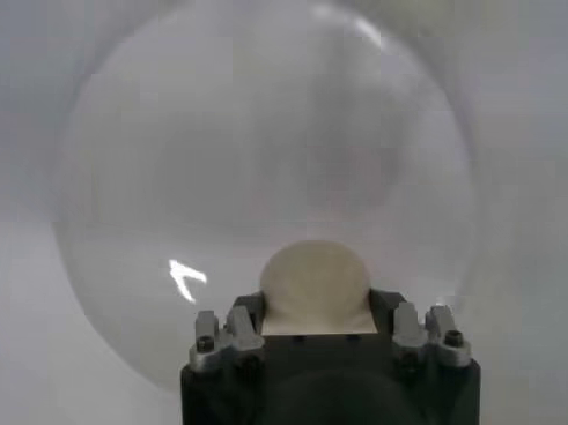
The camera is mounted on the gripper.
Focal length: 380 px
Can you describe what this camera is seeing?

A black gripper with grey metal parts reaches in from the bottom edge, with a smooth cream-coloured rounded object between its fingers. Beyond it is a large, pale circular item with a few bright reflections, set against a plain whitish-grey background.

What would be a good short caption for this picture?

Gripper with a cream-coloured object over a pale round item

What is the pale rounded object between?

It is between the two gripper fingers at the bottom of the view.

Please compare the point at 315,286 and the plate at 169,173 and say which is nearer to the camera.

The point at 315,286 is nearer.

